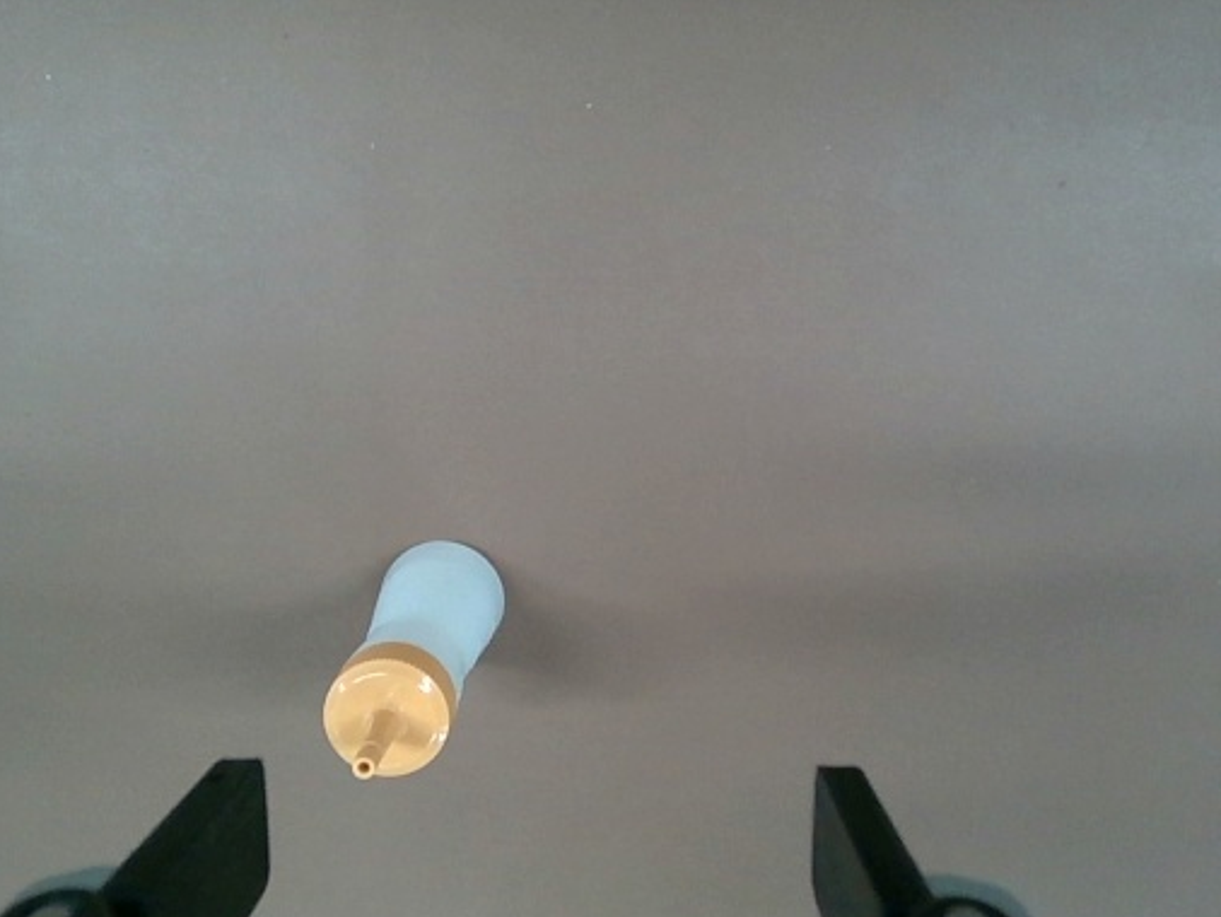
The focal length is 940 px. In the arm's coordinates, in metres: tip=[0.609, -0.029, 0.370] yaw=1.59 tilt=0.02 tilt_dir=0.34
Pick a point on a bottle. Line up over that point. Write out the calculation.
Bottle: pixel (392, 705)
Where the gripper would land: (580, 465)
Gap right in the picture: about -0.075 m
Gap up in the picture: about -0.075 m
Picture right, in the arm's axes = (cos(yaw), sin(yaw)) = (cos(1.59), sin(1.59)) = (-0.019, 1.000)
Picture up, in the arm's axes = (-sin(yaw), cos(yaw)) = (-1.000, -0.019)
Move = gap right * picture right + gap up * picture up = -0.075 * (-0.019, 1.000) + (-0.075) * (-1.000, -0.019) = (0.076, -0.074) m
Target = tip + move = (0.609, -0.029) + (0.076, -0.074) = (0.685, -0.103) m
Distance to move = sqrt(0.076^2 + (-0.074)^2) = 0.106 m
Lined up before moving (within 0.02 m)? 0.106 >= 0.02, so no
